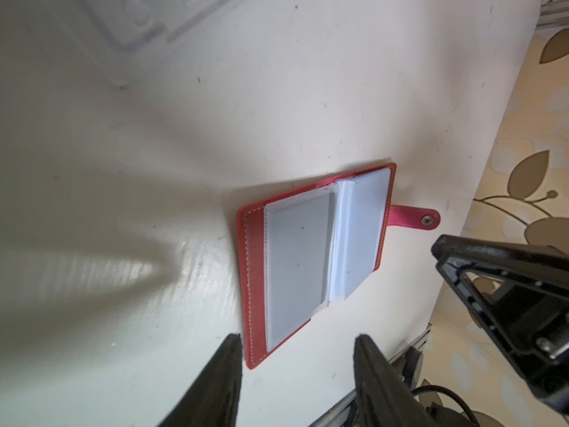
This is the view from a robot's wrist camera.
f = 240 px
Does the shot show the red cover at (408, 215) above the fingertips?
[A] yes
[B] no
A
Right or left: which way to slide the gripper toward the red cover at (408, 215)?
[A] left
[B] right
B
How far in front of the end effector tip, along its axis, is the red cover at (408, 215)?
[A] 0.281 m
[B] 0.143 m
B
